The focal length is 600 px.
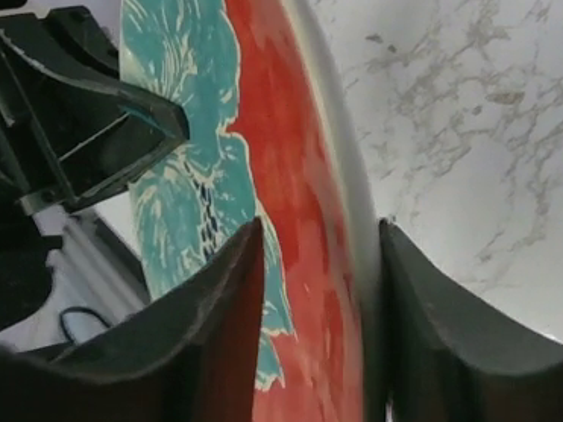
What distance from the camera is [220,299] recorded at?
99 millimetres

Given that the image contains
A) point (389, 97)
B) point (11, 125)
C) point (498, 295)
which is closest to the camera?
point (11, 125)

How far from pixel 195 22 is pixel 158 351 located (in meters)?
0.164

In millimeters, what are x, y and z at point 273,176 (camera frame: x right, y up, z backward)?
(-2, 11, -183)

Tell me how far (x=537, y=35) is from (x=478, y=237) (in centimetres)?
13.6

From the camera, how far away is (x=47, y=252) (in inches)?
15.60

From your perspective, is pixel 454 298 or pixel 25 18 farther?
pixel 25 18

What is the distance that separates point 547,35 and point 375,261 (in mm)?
303

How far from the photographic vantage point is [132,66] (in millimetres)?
279

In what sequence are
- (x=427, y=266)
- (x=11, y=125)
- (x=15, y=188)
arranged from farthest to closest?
(x=15, y=188), (x=11, y=125), (x=427, y=266)

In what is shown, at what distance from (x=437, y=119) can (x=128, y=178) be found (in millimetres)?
226

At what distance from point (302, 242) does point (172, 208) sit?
0.419ft

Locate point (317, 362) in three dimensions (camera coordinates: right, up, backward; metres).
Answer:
(0.011, -0.042, -0.170)

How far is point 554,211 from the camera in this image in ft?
1.144

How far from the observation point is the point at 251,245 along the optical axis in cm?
13.2

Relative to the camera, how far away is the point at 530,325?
1.170 feet

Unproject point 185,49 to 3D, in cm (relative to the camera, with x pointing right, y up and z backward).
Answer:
(-3.8, 6.5, -23.5)

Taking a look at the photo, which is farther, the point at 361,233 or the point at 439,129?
the point at 439,129

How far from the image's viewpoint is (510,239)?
36.8 cm

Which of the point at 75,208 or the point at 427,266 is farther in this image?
the point at 75,208

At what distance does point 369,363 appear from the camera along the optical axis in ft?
0.405

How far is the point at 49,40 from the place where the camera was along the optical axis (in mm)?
295

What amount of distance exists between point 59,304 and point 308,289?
0.718m
